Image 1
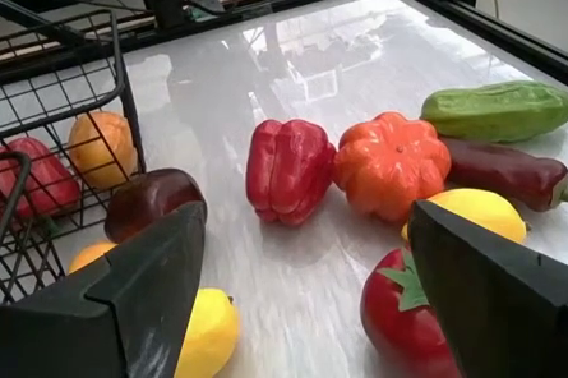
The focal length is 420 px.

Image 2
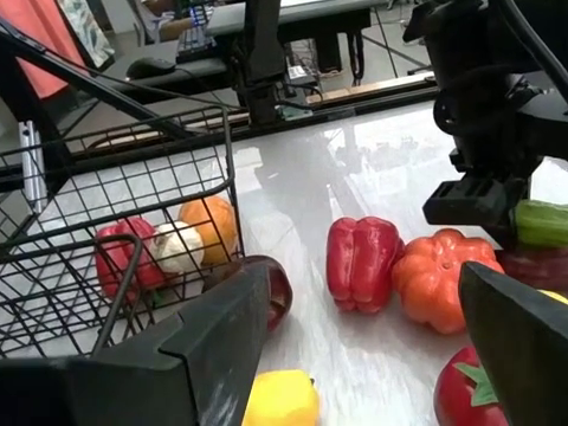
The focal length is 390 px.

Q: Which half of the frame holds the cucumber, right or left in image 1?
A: right
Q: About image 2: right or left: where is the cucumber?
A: right
